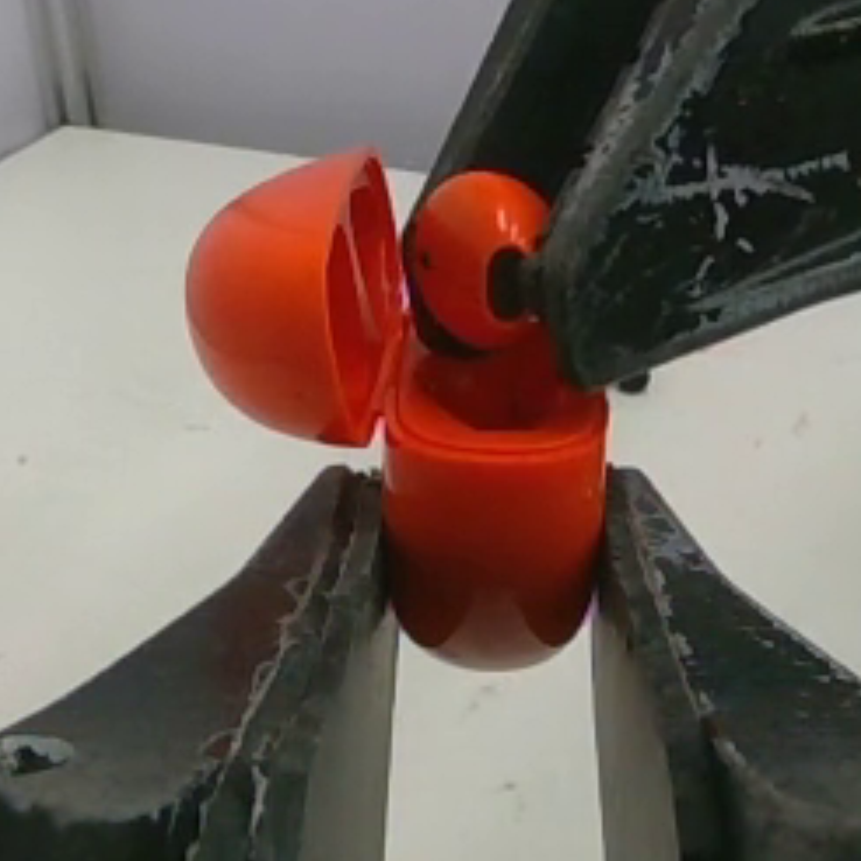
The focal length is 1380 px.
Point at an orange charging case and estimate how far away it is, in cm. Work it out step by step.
Position in the image: (295, 288)
Edges: (333, 159), (491, 667)
Size in the image = √((491 − 333)² + (667 − 159)²) = 532 px
True size ≈ 5.0 cm
Depth = focal length × true size / size in the image = 1380 × 5.0 / 532 = 13.0 cm
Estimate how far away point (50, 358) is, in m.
0.656
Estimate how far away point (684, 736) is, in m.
0.077
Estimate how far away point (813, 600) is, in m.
0.492
